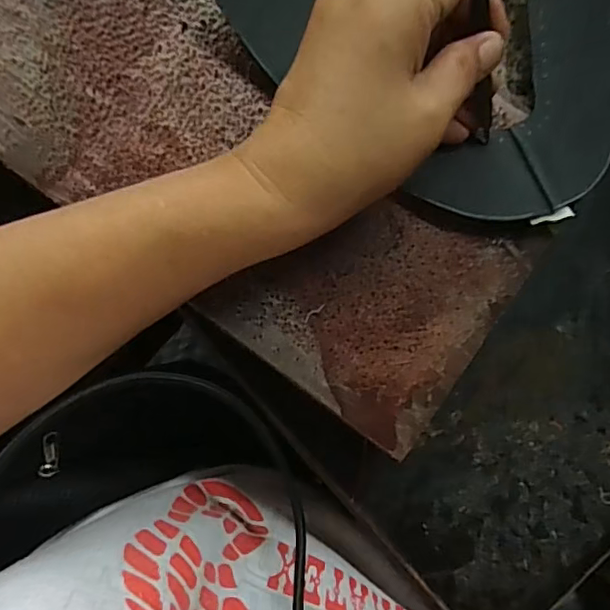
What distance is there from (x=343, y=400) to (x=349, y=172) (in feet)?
0.339

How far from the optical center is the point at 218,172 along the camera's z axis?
0.703 feet

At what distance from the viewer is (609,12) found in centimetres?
31.5

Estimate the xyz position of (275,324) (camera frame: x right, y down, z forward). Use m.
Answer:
(-0.014, 0.010, 0.261)

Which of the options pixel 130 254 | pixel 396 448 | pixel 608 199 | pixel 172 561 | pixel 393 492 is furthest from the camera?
pixel 608 199

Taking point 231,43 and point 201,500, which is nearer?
point 231,43

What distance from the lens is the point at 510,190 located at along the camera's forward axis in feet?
0.916

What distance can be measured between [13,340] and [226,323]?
8.9 centimetres

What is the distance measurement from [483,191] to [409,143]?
77 millimetres

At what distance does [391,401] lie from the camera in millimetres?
263

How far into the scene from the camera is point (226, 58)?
0.275 meters

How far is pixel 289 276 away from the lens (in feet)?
0.868

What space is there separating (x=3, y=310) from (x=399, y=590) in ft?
0.852

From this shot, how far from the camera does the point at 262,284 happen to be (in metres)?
0.262

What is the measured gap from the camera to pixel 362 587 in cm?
30.5

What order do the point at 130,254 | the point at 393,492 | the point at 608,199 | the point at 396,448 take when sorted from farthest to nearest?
the point at 608,199
the point at 393,492
the point at 396,448
the point at 130,254

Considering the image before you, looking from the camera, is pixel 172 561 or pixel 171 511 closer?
pixel 172 561

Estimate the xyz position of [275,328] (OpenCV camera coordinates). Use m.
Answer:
(-0.014, 0.012, 0.260)

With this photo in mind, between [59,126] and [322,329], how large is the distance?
148 millimetres

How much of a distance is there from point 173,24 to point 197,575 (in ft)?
0.821

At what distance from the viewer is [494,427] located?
309 millimetres

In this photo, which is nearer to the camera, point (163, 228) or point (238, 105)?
point (163, 228)

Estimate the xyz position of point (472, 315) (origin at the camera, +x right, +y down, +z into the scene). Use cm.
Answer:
(8.1, 0.6, 27.6)
